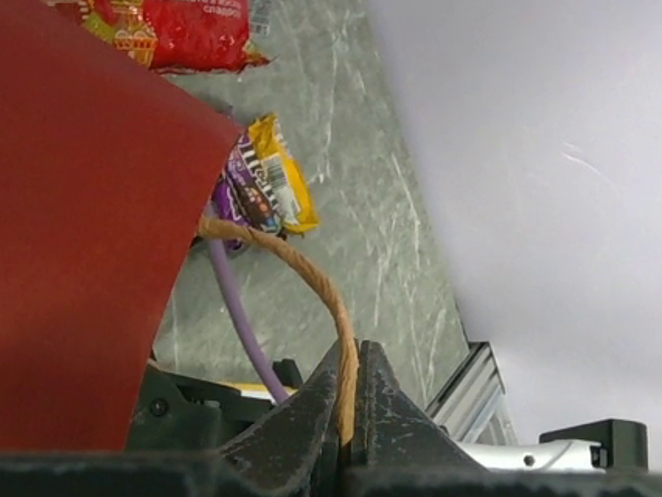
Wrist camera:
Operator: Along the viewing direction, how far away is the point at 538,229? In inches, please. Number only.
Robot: 31.6
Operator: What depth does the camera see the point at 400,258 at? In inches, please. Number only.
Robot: 29.9
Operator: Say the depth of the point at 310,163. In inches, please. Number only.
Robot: 25.6
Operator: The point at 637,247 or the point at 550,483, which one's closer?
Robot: point at 550,483
